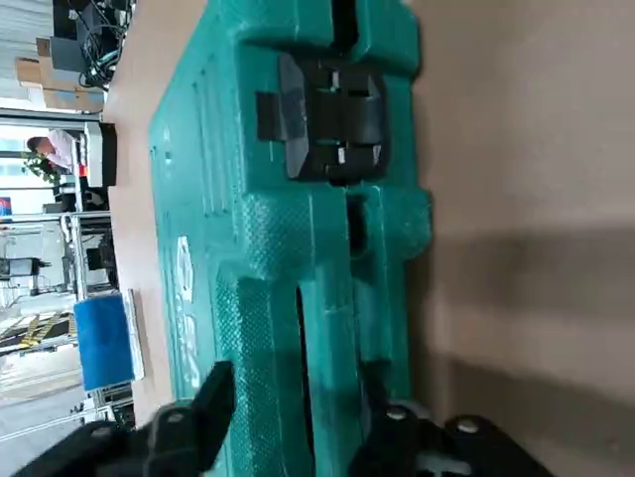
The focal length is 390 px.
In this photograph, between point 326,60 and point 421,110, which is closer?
point 326,60

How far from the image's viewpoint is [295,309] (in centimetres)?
16.1

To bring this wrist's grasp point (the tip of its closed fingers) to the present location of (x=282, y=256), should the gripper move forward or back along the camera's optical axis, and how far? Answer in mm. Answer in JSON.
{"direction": "back", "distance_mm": 18}

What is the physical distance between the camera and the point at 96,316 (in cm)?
99.6

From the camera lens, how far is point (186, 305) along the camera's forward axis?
244 mm

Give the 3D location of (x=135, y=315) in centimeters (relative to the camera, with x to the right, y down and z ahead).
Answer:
(-48.5, 19.9, 101.1)

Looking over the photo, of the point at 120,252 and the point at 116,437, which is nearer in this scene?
the point at 116,437

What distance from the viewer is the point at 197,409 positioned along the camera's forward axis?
112 mm

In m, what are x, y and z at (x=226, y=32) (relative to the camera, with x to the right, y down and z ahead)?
(-0.034, -0.077, 0.141)

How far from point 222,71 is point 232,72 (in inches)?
0.43

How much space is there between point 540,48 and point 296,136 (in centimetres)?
9.0

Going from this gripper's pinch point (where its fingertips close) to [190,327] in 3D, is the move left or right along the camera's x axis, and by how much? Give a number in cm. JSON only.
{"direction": "left", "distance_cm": 7.0}

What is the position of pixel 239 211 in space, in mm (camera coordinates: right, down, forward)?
(-30, -11, 144)

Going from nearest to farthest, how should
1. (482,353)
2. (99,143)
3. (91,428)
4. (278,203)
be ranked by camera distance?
1. (91,428)
2. (278,203)
3. (482,353)
4. (99,143)

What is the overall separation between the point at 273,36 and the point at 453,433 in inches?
5.53

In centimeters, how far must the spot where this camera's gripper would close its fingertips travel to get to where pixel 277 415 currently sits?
2.2

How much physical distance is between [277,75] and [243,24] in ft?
0.067

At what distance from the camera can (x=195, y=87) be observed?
0.601 ft

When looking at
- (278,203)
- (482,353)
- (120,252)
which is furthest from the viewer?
(120,252)

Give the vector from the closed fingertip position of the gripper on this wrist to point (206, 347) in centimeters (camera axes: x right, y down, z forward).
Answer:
(-5.1, 0.2, 4.7)

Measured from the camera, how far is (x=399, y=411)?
10.4 centimetres

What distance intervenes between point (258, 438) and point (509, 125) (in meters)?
0.160

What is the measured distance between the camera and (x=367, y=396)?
0.388 feet

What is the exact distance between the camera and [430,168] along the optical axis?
0.577 feet

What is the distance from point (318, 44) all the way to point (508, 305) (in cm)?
12.6

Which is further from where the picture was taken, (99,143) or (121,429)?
(99,143)

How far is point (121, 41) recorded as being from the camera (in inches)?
32.30
